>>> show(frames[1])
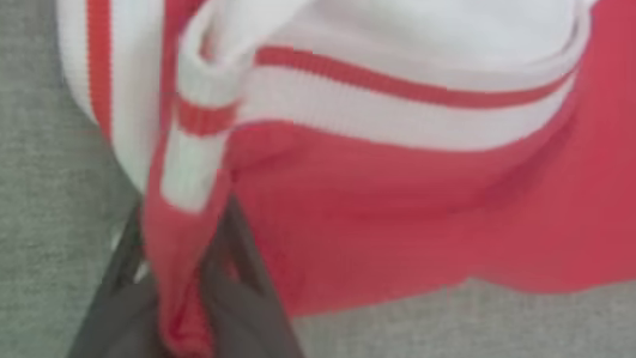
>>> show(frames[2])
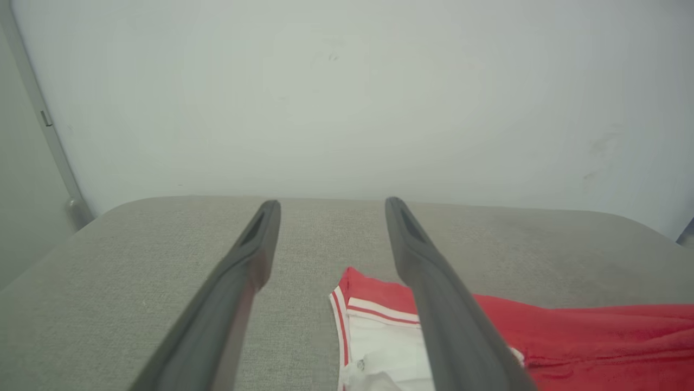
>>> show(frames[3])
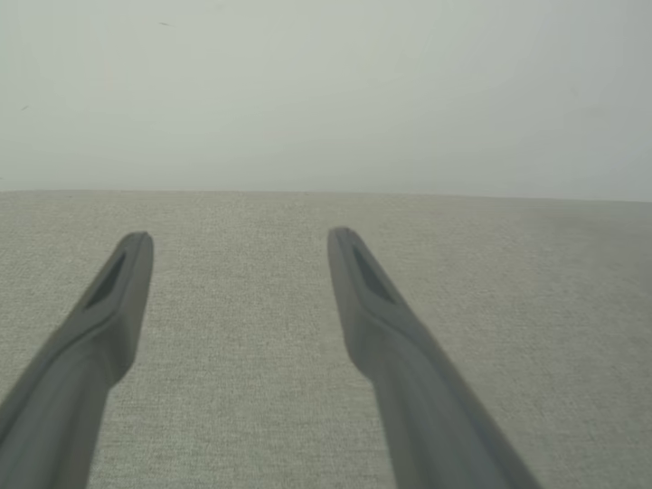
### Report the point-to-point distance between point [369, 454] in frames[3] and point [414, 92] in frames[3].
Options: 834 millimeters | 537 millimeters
537 millimeters

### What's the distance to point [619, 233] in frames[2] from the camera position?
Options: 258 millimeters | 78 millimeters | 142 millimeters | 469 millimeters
469 millimeters

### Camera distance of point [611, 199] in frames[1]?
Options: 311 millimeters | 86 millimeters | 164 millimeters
164 millimeters

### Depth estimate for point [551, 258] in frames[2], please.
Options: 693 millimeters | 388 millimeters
388 millimeters

